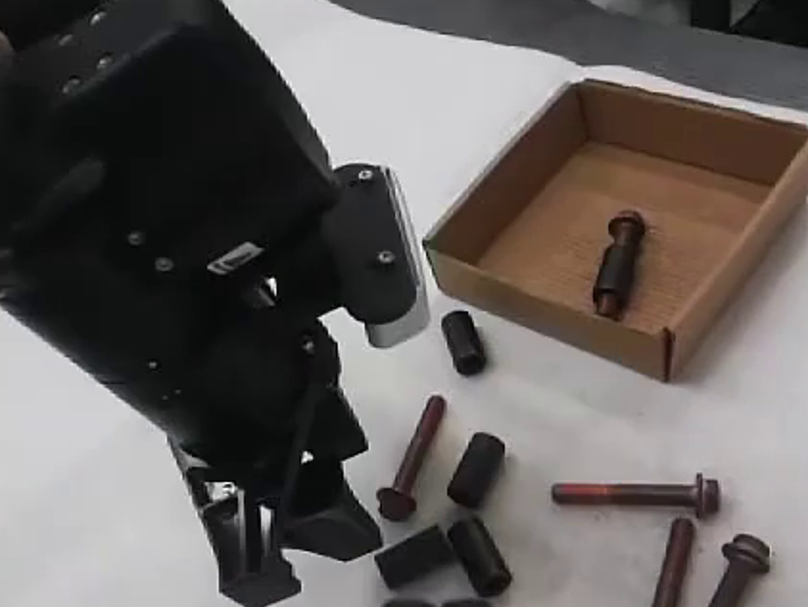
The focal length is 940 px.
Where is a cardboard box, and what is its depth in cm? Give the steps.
Pixel: (544, 308)
Edges: (497, 159), (759, 265)
Span in the image = √((759 − 497)² + (265 − 159)²) = 283 px
Actual span ≈ 15.6 cm
Distance = focal length × actual span / span in the image = 940 × 15.6 / 283 = 51.8 cm
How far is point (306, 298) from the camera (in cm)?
31.0
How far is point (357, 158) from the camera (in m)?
0.63
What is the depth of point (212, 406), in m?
0.31
